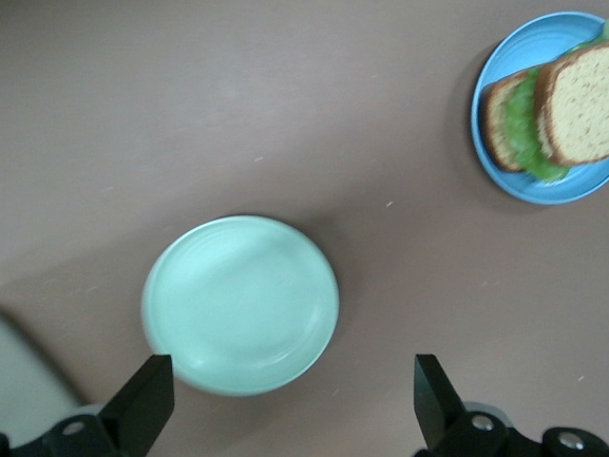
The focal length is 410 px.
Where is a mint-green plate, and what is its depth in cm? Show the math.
Location: (241, 299)
Opposite edges: (181, 237), (301, 373)
Apparent span = √((301 − 181)² + (373 − 237)²) = 181 px
Real span ≈ 19.9 cm
Depth = focal length × real span ÷ apparent span = 410 × 19.9 ÷ 181 = 45.1 cm
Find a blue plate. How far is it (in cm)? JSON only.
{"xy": [546, 37], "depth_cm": 43.4}
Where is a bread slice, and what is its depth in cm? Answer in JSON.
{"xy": [593, 108], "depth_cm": 38.8}
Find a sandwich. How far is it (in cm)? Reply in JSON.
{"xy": [560, 114], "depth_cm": 37.5}
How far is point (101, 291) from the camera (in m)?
0.43
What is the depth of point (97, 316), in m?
0.44
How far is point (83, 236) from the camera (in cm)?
42.0
